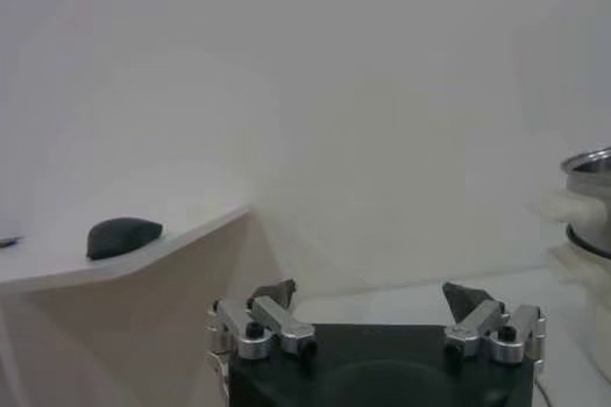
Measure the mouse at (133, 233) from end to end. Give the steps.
Actual size ≈ 9.5 cm
Endpoints: (88, 242), (162, 228)
Apparent size = √((162 - 88)² + (242 - 228)²) = 75 px
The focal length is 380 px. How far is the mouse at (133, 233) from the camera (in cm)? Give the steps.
Depth = focal length · actual size / apparent size = 380 · 9.5 / 75 = 48.1 cm
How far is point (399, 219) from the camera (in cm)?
70.8
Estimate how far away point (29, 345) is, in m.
0.906
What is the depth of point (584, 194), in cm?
34.7
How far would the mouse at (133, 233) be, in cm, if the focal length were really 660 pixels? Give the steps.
Depth = focal length · actual size / apparent size = 660 · 9.5 / 75 = 83.6 cm
